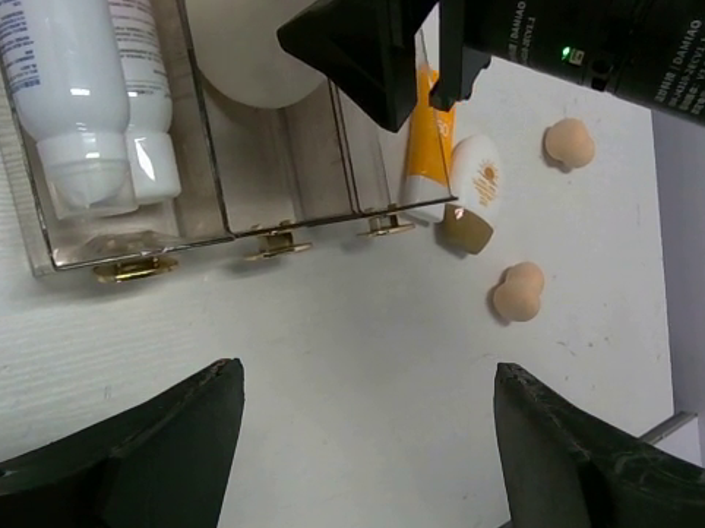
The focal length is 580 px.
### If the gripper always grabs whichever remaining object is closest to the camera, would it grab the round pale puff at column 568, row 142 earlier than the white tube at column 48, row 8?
no

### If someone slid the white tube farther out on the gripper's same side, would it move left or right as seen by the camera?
left

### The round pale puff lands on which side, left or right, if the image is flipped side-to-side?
left

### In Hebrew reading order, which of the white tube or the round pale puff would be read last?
the white tube

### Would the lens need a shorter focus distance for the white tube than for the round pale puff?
yes

